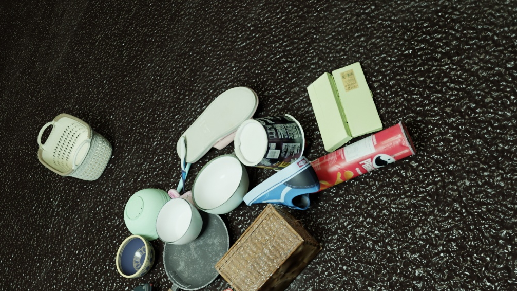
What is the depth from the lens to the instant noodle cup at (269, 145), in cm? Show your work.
Opposite edges: (233, 142), (304, 142)
True size across the line of sight ≈ 16.2 cm
Apparent size = 304 - 233 = 71 px
Focal length ≈ 470 px
Distance from the camera = focal length × true size / apparent size = 470 × 16.2 / 71 = 107.2 cm
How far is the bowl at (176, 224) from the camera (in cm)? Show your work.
Opposite edges: (156, 221), (202, 221)
True size across the line of sight ≈ 11.5 cm
Apparent size = 202 - 156 = 46 px
Distance from the camera = focal length × true size / apparent size = 470 × 11.5 / 46 = 117.5 cm
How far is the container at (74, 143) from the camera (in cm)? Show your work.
Opposite edges: (39, 131), (106, 165)
True size across the line of sight ≈ 24.3 cm
Apparent size = √((106 - 39)² + (165 - 131)²) = 75 px
Distance from the camera = focal length × true size / apparent size = 470 × 24.3 / 75 = 152.3 cm
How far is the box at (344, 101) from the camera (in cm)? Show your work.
Opposite edges: (325, 72), (348, 141)
True size across the line of sight ≈ 16.5 cm
Apparent size = √((348 - 325)² + (141 - 72)²) = 73 px
Distance from the camera = focal length × true size / apparent size = 470 × 16.5 / 73 = 106.2 cm
